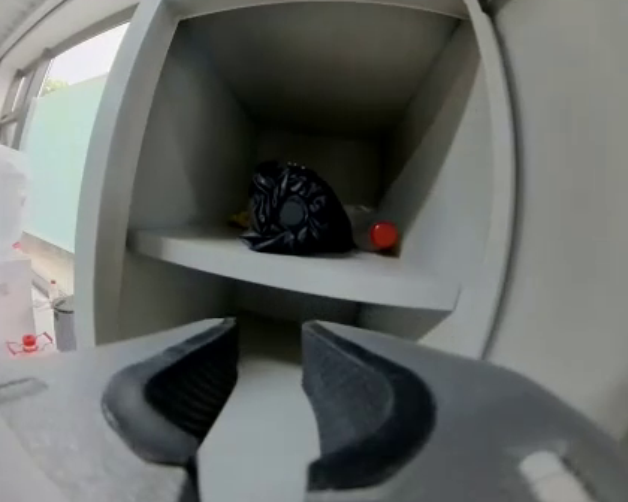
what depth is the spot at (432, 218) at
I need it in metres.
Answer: 0.225 metres
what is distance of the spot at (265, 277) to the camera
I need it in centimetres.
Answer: 16.8 centimetres
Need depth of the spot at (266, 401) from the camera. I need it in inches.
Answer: 11.0 inches
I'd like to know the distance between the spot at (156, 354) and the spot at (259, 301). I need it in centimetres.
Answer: 48.4 centimetres
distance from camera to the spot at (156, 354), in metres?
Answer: 0.060 metres
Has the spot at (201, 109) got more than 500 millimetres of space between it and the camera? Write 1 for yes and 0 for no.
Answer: 0
